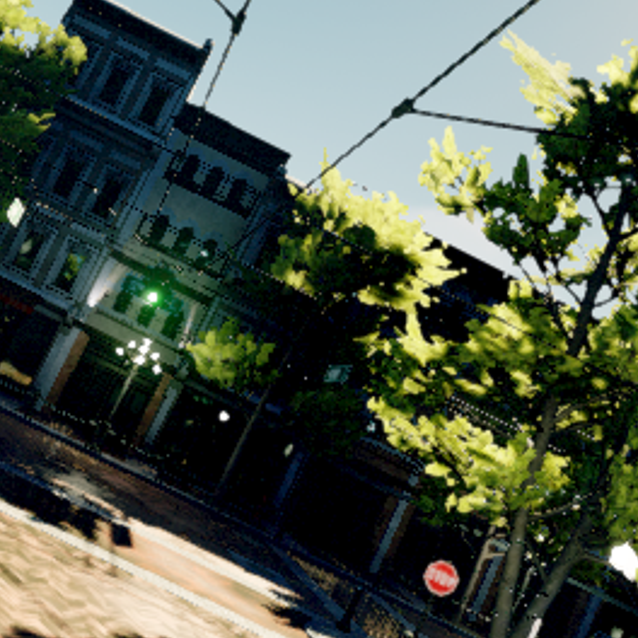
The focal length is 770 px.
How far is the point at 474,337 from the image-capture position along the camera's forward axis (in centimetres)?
1068

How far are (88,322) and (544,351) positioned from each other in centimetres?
1938

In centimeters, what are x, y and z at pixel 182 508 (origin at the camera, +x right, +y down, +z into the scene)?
(-378, 511, 2058)

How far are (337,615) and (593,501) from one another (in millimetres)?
6712

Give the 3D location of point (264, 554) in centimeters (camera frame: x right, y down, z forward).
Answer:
(-154, 603, 2004)

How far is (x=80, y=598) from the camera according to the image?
8680 mm

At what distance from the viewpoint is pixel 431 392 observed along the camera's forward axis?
11955mm

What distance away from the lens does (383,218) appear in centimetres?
2151

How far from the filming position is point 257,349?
22341 mm

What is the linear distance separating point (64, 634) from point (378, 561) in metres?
22.5

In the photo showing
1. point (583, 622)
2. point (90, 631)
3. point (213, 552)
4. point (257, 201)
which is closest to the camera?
point (90, 631)

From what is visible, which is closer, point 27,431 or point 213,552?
point 213,552

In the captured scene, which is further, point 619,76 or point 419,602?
point 419,602

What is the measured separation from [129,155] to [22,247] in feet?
16.8

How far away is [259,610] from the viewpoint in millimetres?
13160

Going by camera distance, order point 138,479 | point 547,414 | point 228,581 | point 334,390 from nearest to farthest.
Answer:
1. point 547,414
2. point 228,581
3. point 138,479
4. point 334,390

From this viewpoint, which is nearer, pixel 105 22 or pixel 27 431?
pixel 27 431

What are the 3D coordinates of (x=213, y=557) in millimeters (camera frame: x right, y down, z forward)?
(-2255, 4895, 15877)

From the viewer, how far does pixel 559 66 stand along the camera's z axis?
12.1m

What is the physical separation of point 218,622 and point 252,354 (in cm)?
1171

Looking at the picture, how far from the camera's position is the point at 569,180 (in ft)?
42.1

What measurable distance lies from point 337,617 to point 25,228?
56.0ft

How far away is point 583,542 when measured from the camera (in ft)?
39.7
